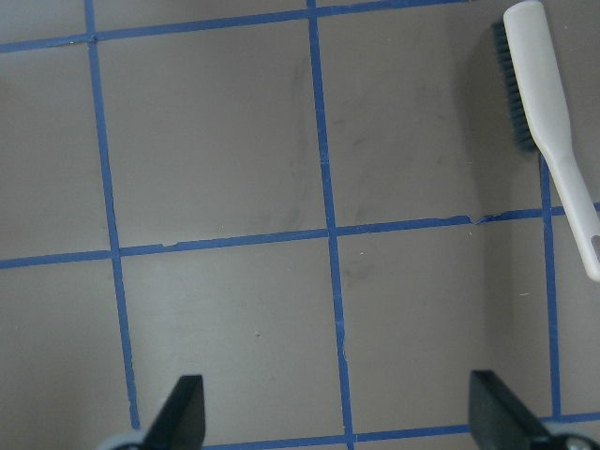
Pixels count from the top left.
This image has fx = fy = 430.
Q: What's the camera depth reading for the surface at (x=79, y=309)? In cm, please.
A: 50 cm
Q: From where this photo was taken, how far away is the surface at (x=355, y=377)? In cm, please.
A: 50 cm
Q: Tell me the distance between the camera and the surface at (x=76, y=200). In cm, please.
A: 49 cm
Q: From the camera, how far is the surface at (x=446, y=27)? In cm, please.
A: 47 cm
